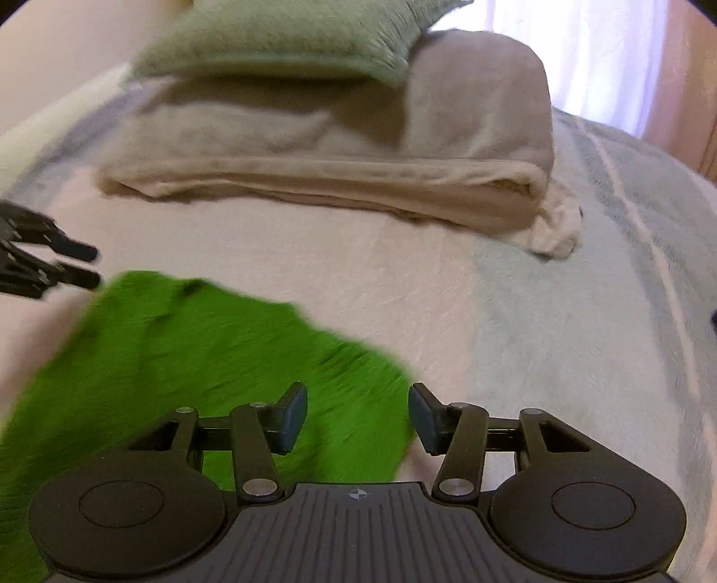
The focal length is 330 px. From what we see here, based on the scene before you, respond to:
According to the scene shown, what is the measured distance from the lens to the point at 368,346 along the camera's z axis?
0.21 m

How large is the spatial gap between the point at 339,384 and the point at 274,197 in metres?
0.22

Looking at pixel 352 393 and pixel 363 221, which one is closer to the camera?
pixel 352 393

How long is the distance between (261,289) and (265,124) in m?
0.20

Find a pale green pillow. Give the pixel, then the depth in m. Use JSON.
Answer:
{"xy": [287, 35], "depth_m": 0.244}

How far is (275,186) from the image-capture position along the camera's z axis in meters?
0.31

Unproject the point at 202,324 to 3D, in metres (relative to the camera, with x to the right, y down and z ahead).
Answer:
(-0.107, 0.007, 0.221)

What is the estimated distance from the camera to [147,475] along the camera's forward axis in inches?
2.13

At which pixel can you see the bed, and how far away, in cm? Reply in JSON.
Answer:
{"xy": [403, 278], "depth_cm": 25.0}

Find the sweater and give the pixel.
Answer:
(188, 358)

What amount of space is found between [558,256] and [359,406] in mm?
228

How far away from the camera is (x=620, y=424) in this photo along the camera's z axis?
6.43 inches

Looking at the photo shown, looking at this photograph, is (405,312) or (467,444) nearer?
(467,444)

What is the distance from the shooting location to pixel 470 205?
259 mm

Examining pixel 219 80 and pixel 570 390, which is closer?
pixel 570 390

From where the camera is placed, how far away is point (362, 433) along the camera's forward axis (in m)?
0.18

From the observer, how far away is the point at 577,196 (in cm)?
32.8

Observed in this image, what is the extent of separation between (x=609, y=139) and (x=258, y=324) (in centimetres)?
66.7

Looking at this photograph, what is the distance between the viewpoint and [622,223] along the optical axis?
11.33 inches

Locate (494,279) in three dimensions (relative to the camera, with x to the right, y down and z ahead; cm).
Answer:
(11.4, -2.8, 24.6)
